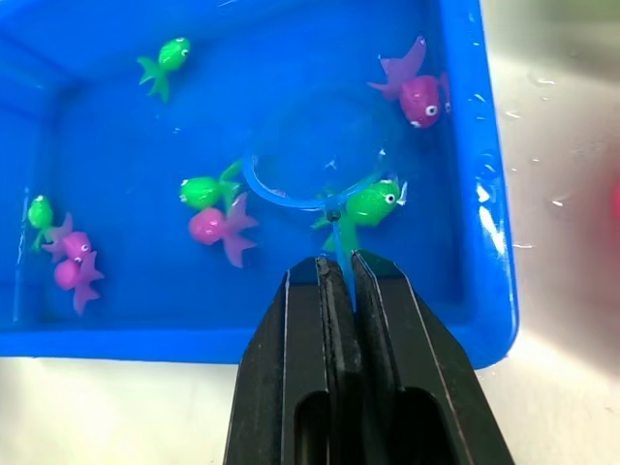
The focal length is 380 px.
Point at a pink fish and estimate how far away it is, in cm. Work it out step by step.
Pixel: (215, 228)
Edge pixels: (216, 209), (240, 267)
Apparent size = sqrt((240 - 216)**2 + (267 - 209)**2) = 63 px
Physical size ~ 3.1 cm
Depth = focal length * physical size / apparent size = 380 * 3.1 / 63 = 18.7 cm
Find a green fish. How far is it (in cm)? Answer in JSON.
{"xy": [373, 203], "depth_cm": 14.2}
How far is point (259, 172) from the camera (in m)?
0.185
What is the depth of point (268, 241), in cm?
17.3
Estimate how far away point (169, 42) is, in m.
0.218
